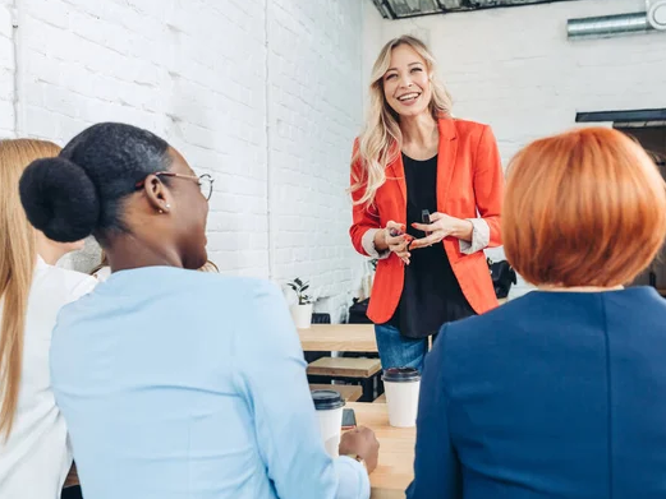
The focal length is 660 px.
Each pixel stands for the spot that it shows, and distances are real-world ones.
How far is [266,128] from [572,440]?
315 centimetres

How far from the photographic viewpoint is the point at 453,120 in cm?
204

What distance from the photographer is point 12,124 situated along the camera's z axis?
6.46ft

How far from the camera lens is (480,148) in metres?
1.99

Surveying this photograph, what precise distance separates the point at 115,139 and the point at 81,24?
60.1 inches

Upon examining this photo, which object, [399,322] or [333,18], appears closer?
[399,322]

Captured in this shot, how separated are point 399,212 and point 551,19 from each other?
449 centimetres

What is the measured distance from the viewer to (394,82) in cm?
206

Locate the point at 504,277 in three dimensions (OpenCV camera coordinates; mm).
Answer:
(1306, 214, 5052)

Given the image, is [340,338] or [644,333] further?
[340,338]

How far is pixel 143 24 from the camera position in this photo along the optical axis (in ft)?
8.53

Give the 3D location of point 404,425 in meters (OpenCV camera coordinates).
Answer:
(0.15, 0.38, 1.41)

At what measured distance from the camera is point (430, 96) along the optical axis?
2064 millimetres

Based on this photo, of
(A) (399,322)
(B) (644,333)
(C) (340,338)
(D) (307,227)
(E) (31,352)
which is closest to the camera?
(B) (644,333)

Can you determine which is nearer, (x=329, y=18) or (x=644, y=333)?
(x=644, y=333)

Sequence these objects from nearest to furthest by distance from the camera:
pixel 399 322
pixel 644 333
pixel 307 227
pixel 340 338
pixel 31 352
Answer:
pixel 644 333 → pixel 31 352 → pixel 399 322 → pixel 340 338 → pixel 307 227

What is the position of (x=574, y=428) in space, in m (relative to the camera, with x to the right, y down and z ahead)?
(0.28, 0.21, 0.78)

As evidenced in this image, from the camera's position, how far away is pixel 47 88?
2.10 m

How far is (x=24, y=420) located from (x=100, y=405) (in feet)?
1.73

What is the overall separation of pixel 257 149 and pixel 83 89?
1.42m

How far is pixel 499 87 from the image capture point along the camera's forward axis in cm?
585

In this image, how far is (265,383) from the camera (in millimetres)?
875

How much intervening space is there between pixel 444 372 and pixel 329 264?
13.0ft
